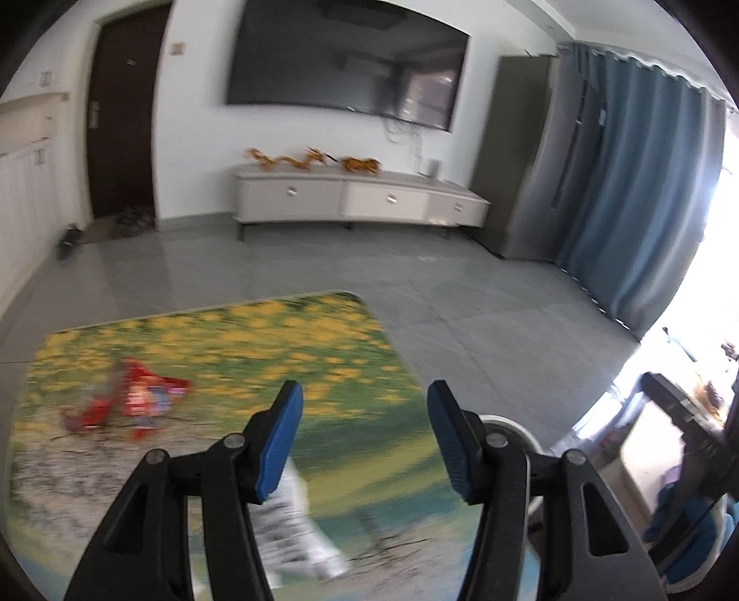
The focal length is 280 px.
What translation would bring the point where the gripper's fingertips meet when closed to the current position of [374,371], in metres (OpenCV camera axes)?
(0.012, 0.041, 0.218)

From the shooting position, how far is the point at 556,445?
30.58 inches

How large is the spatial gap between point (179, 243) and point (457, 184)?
6.845 feet

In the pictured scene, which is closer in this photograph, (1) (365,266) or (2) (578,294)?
(1) (365,266)

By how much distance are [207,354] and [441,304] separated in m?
1.20

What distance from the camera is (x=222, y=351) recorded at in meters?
0.33

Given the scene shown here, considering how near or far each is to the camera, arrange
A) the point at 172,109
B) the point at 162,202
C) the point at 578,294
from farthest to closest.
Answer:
the point at 578,294
the point at 162,202
the point at 172,109

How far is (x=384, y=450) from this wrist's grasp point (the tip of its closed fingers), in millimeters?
174

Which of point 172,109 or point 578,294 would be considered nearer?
point 172,109

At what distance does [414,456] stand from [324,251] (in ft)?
4.78

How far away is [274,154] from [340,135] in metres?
0.45

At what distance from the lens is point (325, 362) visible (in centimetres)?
34.9

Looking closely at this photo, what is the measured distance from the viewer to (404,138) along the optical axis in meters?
1.75

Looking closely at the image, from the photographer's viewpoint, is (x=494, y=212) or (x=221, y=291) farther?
(x=494, y=212)

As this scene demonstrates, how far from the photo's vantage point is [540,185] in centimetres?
164.3

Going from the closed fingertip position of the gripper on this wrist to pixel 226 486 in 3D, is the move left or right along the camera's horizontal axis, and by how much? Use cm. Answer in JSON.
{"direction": "left", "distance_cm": 3.6}

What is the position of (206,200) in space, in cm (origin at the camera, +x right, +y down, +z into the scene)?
(-104.4, -72.2, 154.6)

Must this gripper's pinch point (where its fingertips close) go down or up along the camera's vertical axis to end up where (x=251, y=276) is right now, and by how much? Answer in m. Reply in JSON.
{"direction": "up", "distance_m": 0.198}

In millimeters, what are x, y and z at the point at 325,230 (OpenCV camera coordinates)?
(-265, -532, 1830)

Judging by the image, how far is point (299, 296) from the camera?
447 mm

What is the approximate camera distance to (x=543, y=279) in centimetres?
195.7

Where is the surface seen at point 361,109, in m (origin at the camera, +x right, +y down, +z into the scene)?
(-0.027, -1.285, 1.481)

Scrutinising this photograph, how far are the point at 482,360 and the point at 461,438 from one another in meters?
1.11

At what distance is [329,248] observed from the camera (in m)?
1.65

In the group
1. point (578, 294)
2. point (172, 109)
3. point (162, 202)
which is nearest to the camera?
point (172, 109)

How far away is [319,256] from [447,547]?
148.5 cm

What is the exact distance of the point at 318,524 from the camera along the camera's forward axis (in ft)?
0.64
